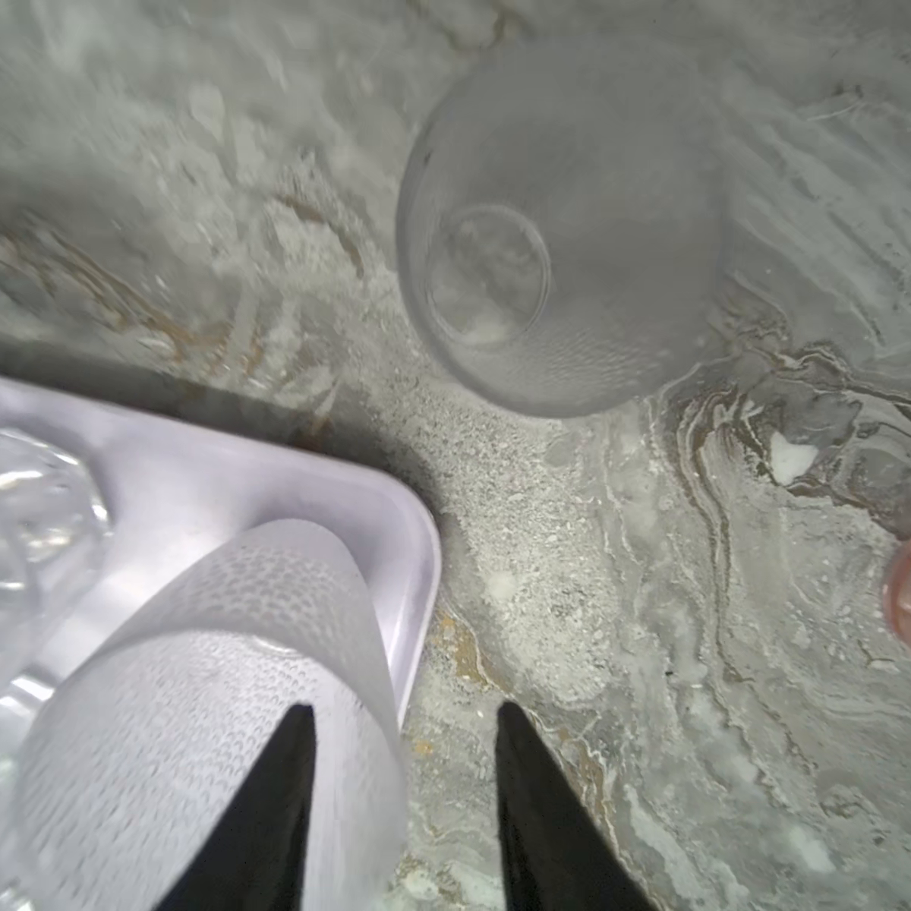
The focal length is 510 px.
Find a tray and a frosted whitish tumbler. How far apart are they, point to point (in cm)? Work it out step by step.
Tray: pixel (190, 482), depth ~ 18.7 cm
Frosted whitish tumbler: pixel (559, 219), depth ~ 18.8 cm
Difference across the image ~ 16.3 cm
Depth difference = 18.8 - 18.7 = 0.1 cm
Total distance = sqrt(difference across the image**2 + depth difference**2) = sqrt(16.3**2 + 0.1**2) = 16.3 cm
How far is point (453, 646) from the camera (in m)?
0.21
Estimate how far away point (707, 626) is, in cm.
21.8
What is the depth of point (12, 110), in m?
0.17
